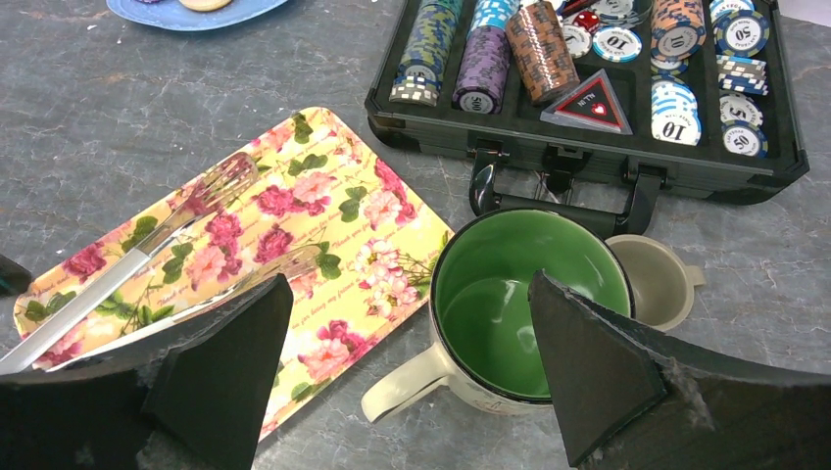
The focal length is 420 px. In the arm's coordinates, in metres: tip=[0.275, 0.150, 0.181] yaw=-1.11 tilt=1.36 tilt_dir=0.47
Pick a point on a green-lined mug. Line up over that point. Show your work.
Green-lined mug: pixel (480, 359)
Spot straight below the gripper: (420, 368)
Offset right in the picture ≈ 0.043 m
Offset up in the picture ≈ 0.005 m
Picture right, in the arm's axes = (cos(yaw), sin(yaw)) = (cos(-1.11), sin(-1.11)) = (0.445, -0.896)
Picture up, in the arm's axes = (-sin(yaw), cos(yaw)) = (0.896, 0.445)
Move = offset right · picture right + offset up · picture up = 0.043 · (0.445, -0.896) + 0.005 · (0.896, 0.445) = (0.024, -0.036) m
Target = tip + move = (0.275, 0.150) + (0.024, -0.036) = (0.299, 0.114) m
Distance to move = √(0.024² + (-0.036)²) = 0.043 m
Already lined up (within 0.02 m)? 0.043 ≥ 0.02, so no
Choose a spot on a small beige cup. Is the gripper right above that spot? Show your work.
Small beige cup: pixel (664, 281)
Spot straight below the gripper: (420, 368)
Offset right in the picture ≈ 0.166 m
Offset up in the picture ≈ 0.049 m
Picture right, in the arm's axes = (cos(yaw), sin(yaw)) = (cos(-1.11), sin(-1.11)) = (0.445, -0.896)
Picture up, in the arm's axes = (-sin(yaw), cos(yaw)) = (0.896, 0.445)
Move = offset right · picture right + offset up · picture up = 0.166 · (0.445, -0.896) + 0.049 · (0.896, 0.445) = (0.118, -0.127) m
Target = tip + move = (0.275, 0.150) + (0.118, -0.127) = (0.393, 0.023) m
Distance to move = √(0.118² + (-0.127)²) = 0.173 m
Lined up (within 0.02 m)? 0.173 ≥ 0.02, so no
